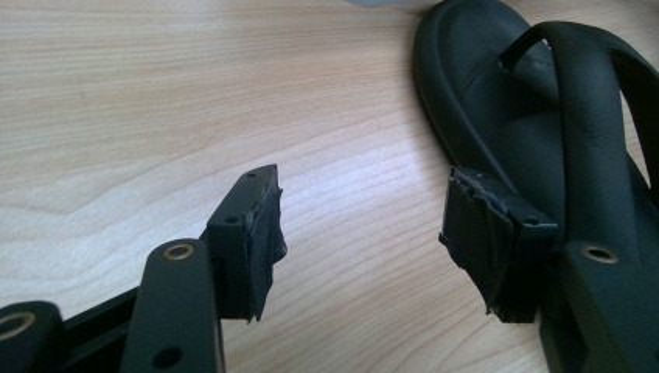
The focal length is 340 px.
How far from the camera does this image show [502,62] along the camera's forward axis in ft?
0.70

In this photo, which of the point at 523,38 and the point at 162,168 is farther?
the point at 523,38

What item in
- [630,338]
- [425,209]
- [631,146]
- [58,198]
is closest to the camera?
[630,338]

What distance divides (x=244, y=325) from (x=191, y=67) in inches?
4.90

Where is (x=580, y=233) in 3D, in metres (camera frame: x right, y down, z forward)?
(0.112, 0.021, 0.150)

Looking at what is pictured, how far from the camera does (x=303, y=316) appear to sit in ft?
0.46

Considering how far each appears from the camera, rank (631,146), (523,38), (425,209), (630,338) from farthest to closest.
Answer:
1. (631,146)
2. (523,38)
3. (425,209)
4. (630,338)

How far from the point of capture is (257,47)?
18.3 centimetres

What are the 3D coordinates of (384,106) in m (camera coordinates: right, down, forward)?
(0.032, -0.046, 0.194)

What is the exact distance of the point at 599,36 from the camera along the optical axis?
175mm

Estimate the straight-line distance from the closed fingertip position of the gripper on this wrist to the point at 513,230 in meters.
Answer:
0.05

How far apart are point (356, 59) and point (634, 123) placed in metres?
0.17

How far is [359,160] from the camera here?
0.576 feet

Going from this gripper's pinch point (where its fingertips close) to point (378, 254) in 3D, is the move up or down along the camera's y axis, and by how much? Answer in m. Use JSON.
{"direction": "down", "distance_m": 0.030}

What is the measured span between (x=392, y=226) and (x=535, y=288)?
9.4 centimetres

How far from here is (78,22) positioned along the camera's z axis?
6.25 inches

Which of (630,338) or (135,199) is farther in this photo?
(135,199)

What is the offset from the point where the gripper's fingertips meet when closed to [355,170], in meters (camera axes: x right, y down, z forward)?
(0.003, -0.010, 0.061)

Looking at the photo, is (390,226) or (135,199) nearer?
(135,199)

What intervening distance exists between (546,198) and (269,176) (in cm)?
15.4

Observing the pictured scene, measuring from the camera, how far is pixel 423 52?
7.73 inches

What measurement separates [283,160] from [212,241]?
3.71 inches

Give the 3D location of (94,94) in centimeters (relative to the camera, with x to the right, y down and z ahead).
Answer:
(-10.5, -4.1, 14.9)

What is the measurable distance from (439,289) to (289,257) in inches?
2.91

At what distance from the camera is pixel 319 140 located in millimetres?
173

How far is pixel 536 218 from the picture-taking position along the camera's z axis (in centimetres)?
7.3

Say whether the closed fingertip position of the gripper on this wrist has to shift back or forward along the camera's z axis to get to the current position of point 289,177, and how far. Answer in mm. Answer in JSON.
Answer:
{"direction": "forward", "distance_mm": 49}
